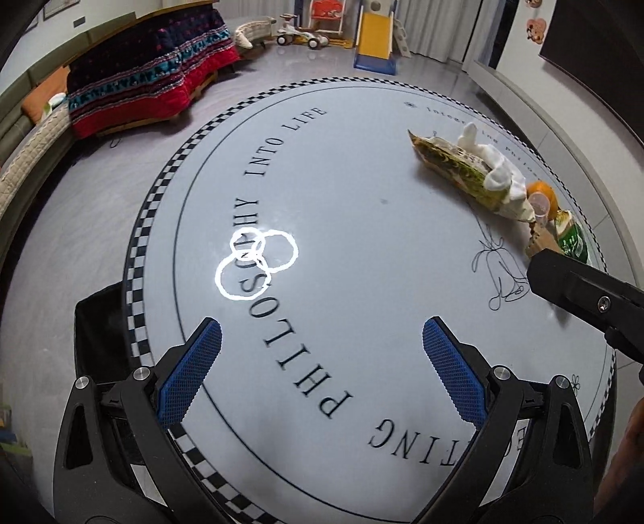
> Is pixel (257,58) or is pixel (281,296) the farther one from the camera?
pixel (257,58)
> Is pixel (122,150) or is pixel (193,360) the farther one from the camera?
pixel (122,150)
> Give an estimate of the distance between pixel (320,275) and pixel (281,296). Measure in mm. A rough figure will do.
36
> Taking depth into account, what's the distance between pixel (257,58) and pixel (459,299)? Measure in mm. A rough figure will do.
2541
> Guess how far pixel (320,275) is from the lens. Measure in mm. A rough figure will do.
205
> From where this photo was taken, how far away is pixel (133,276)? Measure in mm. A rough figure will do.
185
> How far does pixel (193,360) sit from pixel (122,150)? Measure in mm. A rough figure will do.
1504
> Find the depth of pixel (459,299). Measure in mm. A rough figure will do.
203
